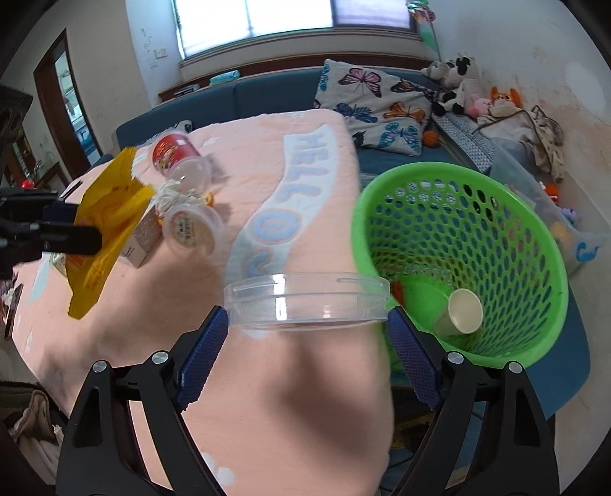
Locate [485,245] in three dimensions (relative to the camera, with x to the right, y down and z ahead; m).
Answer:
(0.273, -0.002, 0.286)

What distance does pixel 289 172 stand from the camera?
318 mm

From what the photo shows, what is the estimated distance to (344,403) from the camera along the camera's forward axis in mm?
128

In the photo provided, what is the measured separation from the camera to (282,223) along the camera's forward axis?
0.247m

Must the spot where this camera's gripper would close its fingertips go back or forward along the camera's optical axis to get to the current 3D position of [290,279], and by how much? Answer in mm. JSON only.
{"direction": "back", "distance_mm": 32}

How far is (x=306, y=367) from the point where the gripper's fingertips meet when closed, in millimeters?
51

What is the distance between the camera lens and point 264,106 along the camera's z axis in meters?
1.112

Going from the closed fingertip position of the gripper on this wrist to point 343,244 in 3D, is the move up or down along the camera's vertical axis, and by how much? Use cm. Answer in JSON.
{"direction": "up", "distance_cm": 3.8}

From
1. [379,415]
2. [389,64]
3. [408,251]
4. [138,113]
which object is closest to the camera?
[379,415]

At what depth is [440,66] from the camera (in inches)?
32.12

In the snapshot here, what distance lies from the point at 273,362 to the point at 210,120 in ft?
4.667

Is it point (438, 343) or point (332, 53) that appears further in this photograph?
point (332, 53)

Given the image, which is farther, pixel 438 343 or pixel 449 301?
pixel 449 301

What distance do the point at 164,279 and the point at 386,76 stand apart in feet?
4.021

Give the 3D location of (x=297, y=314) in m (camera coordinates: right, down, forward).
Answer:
(-0.004, 0.028, 0.094)

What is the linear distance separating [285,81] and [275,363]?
1.291 meters

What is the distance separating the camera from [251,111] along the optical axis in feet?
3.731

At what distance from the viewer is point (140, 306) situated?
189mm

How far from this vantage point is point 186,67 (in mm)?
1414

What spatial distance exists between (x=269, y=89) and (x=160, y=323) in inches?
49.90

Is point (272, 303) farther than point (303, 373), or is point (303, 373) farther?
point (303, 373)

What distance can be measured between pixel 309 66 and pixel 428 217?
1.363 meters

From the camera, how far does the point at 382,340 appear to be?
0.533 feet

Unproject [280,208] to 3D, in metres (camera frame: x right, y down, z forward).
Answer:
(-0.031, -0.043, 0.265)

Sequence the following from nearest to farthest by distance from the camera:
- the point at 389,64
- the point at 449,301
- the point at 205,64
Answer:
the point at 449,301 < the point at 389,64 < the point at 205,64

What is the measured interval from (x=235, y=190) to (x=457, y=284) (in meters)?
0.404

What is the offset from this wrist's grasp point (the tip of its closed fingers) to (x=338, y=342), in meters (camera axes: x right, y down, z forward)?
(0.021, 0.033, 0.029)
